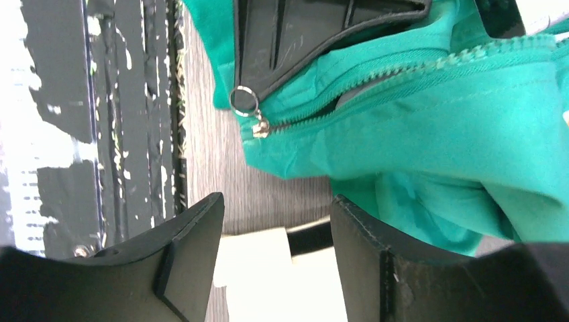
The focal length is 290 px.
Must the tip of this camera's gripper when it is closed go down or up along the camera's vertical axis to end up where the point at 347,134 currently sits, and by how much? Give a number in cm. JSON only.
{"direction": "up", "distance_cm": 3.2}

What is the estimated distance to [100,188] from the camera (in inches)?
8.97

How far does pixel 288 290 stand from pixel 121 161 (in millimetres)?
168

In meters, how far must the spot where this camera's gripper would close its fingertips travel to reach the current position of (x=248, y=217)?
0.094

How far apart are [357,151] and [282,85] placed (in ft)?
0.232

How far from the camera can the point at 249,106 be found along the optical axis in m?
0.187

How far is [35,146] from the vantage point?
22.1 cm

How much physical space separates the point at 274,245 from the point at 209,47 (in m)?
0.151

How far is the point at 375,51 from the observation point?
0.144 metres

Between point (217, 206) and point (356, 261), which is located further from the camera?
point (217, 206)

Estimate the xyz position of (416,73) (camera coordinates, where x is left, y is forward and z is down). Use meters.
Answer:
(-0.049, 0.104, -0.033)

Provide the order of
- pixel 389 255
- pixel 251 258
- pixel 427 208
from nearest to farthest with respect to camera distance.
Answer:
pixel 389 255, pixel 427 208, pixel 251 258

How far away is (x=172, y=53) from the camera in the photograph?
0.221m

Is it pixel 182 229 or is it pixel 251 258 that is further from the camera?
pixel 251 258

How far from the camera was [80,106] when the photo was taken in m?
0.219

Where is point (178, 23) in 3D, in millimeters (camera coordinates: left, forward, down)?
(77, 218, -107)

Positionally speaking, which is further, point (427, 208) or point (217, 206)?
point (427, 208)

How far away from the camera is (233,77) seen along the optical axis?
7.43 inches

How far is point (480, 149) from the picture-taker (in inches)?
3.76

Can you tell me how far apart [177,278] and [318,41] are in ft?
0.455

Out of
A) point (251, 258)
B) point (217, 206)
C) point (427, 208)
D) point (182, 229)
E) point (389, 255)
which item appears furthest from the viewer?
point (251, 258)

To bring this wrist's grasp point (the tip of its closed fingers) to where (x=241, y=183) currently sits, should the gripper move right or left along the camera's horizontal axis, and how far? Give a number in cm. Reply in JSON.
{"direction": "left", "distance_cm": 2.9}

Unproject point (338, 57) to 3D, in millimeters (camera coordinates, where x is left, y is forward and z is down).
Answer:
(-31, 154, -57)

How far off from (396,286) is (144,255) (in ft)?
0.198

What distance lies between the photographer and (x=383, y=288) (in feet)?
0.242

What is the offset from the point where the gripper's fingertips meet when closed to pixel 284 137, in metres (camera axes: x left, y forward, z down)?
(-0.005, 0.034, -0.035)

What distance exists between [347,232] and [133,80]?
198 millimetres
